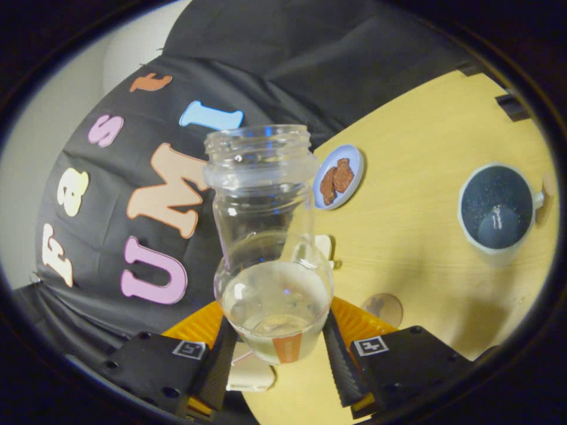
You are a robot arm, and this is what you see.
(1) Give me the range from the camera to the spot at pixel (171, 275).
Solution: Roughly 23.2 inches.
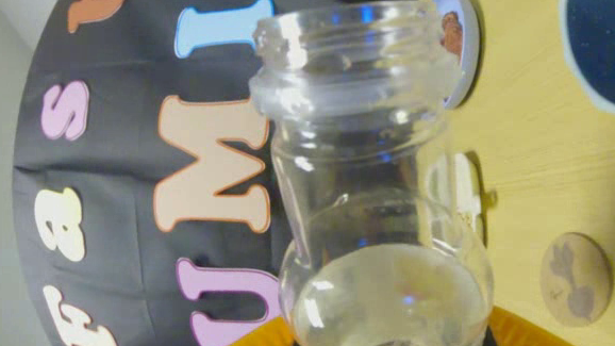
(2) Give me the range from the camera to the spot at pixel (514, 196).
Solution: Roughly 10.9 inches.
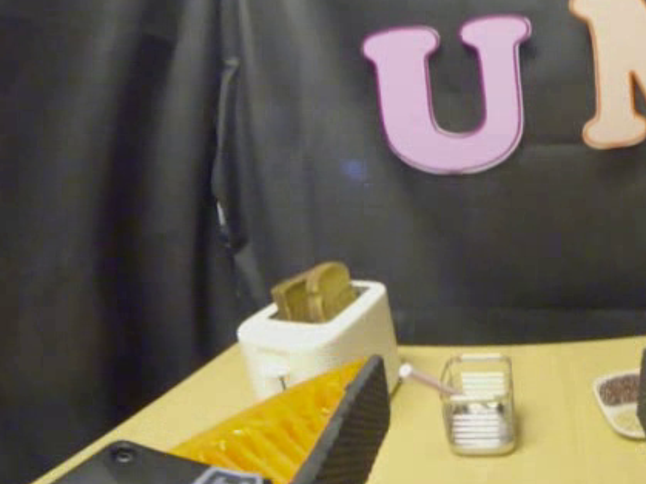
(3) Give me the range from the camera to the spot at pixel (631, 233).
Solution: Roughly 27.2 inches.
